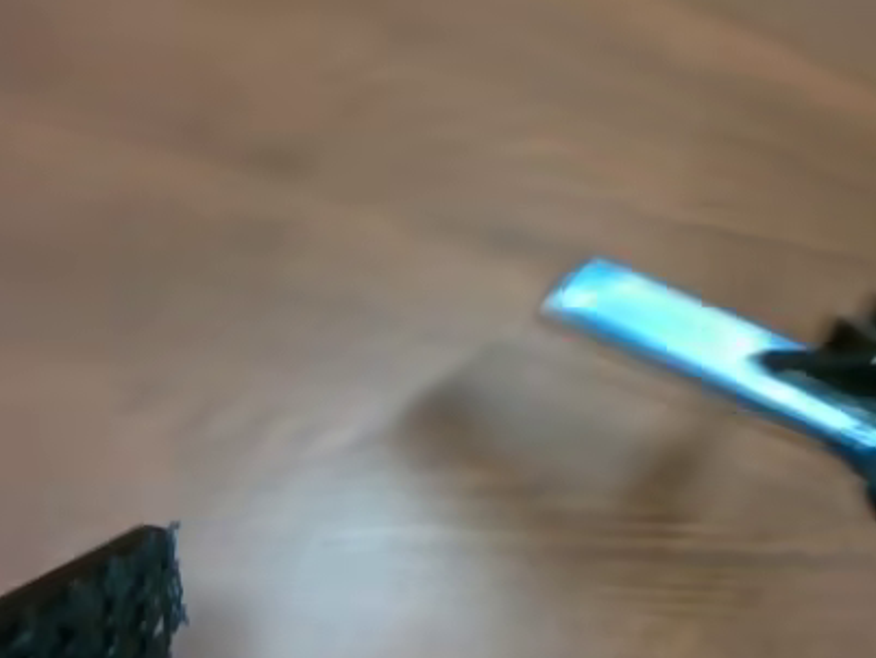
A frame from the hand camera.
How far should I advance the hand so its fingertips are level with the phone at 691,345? Around 0.214 m
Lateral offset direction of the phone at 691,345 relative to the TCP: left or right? Right
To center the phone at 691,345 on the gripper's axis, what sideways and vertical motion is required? Right: 0.074 m, down: 0.082 m
